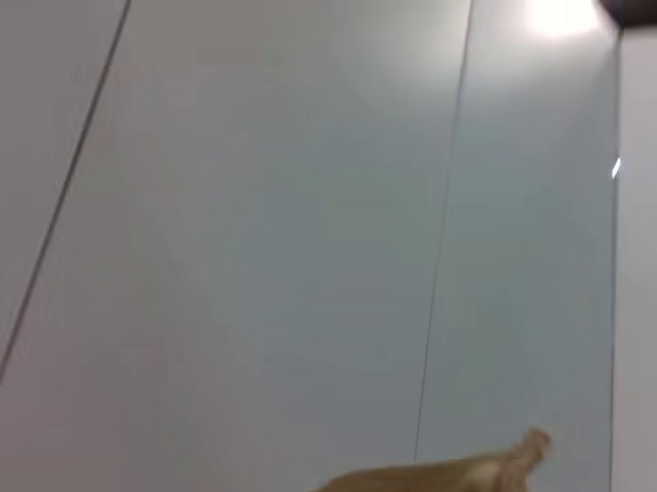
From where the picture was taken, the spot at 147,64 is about 0.44m away.
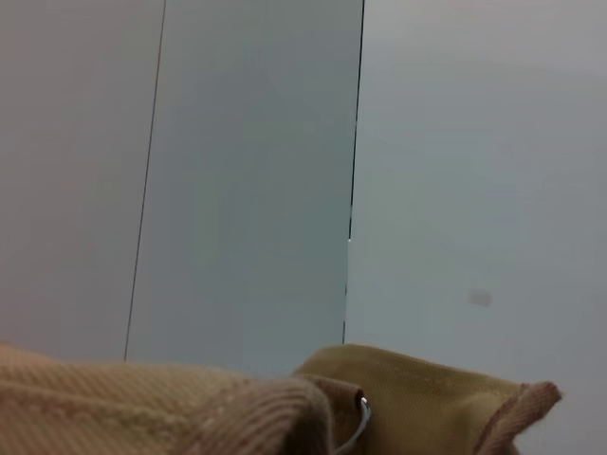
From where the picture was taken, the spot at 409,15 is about 0.92m away.
